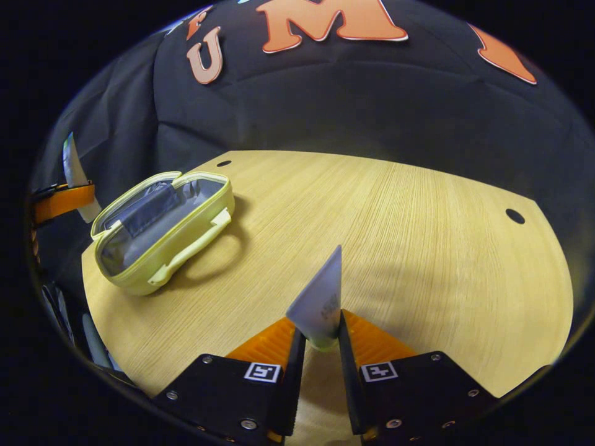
> What is the true 3D distance from the point at (367,171) to the point at (421,217), in centimeters?
19.6 centimeters
> What is the true 3D distance from the point at (398,127) to the point at (208,321), in centimeters?
57.1 centimeters
> What is the true 3D distance from the point at (407,200) to the point at (154,306), in centimeters?
44.8 centimeters
> what is distance of the point at (154,306) to the camera
(Unit: centimeters)
21.3 centimeters
> Find the depth of the point at (407,200). (Unit: centimeters)
31.8 centimeters
> If I'm looking through this camera, how far away is the point at (421,217), in centimeters?
27.7 centimeters
> What is the depth value of the point at (208,321), in centimeters?
19.3 centimeters
